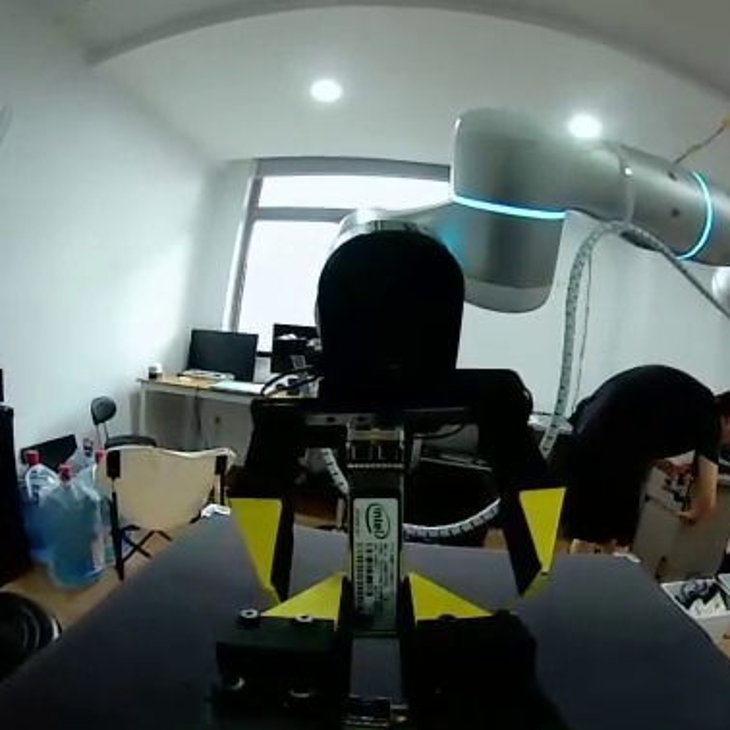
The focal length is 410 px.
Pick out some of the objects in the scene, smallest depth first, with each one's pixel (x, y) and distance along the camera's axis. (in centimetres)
- beige folding chair: [151, 491], 119.6 cm
- black computer monitor: [209, 350], 298.8 cm
- wooden desk: [188, 431], 301.3 cm

